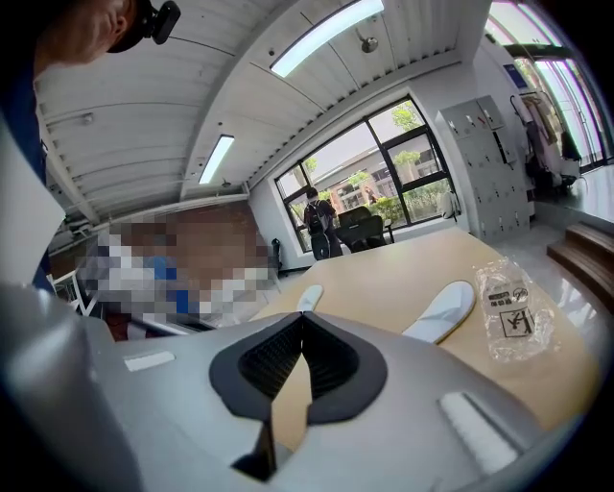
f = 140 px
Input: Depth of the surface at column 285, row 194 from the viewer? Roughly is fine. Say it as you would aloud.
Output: three hundred sixty-six centimetres
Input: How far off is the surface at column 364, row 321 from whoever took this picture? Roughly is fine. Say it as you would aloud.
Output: thirty-six centimetres
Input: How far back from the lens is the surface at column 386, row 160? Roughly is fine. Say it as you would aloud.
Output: two hundred fifteen centimetres
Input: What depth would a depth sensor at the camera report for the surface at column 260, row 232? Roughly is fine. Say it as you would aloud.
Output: four hundred twenty-three centimetres
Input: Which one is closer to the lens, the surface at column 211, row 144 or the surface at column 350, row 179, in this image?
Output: the surface at column 211, row 144
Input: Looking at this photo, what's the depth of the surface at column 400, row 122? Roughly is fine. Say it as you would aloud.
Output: one hundred eighty centimetres
